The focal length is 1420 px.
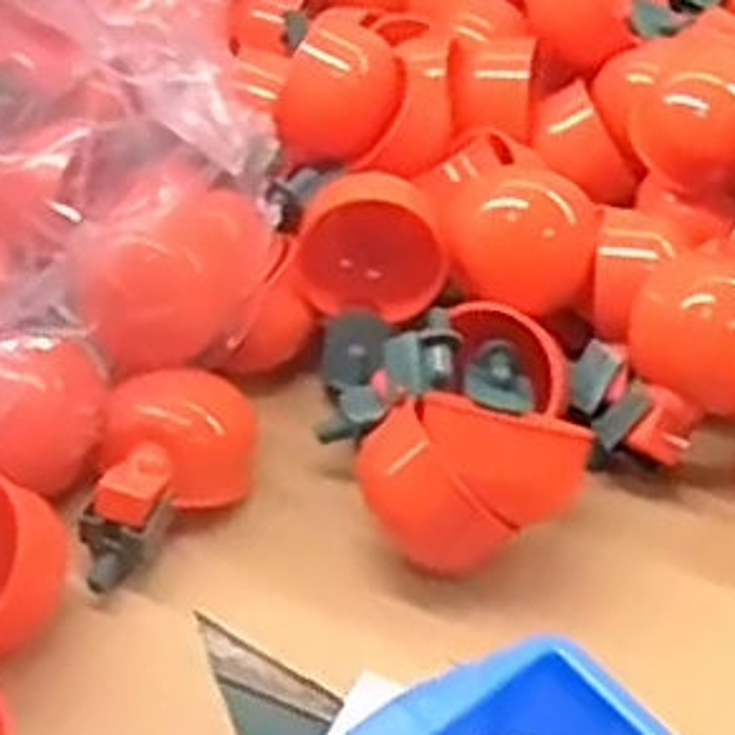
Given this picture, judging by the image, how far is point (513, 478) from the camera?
523mm

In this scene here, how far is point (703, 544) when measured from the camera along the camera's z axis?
0.564 m

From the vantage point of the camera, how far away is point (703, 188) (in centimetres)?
64.3

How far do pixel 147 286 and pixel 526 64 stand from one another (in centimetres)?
25.9

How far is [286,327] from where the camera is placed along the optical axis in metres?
0.616

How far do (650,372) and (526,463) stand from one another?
77 millimetres

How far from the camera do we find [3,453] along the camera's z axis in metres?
0.524

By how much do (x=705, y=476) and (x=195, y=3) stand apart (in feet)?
0.910

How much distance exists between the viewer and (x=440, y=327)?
56.9cm

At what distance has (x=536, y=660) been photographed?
0.422m

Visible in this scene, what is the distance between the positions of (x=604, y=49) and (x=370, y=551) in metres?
0.281

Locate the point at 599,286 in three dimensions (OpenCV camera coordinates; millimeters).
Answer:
(95, -34, 591)

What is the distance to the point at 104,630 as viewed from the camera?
52.5 centimetres

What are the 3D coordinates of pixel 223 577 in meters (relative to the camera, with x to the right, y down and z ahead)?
(-0.055, 0.079, 0.551)

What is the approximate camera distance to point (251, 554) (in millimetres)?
560

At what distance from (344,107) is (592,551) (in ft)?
0.710

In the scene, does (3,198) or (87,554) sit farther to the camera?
(3,198)

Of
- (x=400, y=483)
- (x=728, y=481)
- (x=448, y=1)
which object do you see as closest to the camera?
(x=400, y=483)

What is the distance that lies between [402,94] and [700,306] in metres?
0.163

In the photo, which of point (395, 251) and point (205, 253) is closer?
point (205, 253)

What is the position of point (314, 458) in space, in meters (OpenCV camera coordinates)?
(-0.022, 0.037, 0.593)

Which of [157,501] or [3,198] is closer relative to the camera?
[157,501]

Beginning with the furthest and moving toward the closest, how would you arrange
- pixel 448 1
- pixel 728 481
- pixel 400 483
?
pixel 448 1, pixel 728 481, pixel 400 483
